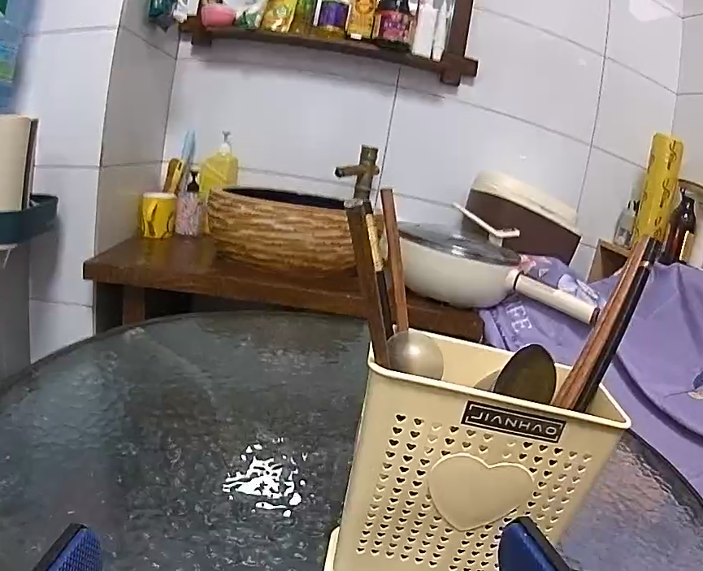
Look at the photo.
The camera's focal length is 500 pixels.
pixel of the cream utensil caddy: (465,484)
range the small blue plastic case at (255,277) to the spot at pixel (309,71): no small blue plastic case in this image
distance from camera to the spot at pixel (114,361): 510 millimeters
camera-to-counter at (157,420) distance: 417 millimeters
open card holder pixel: not found
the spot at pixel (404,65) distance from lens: 1264 millimeters
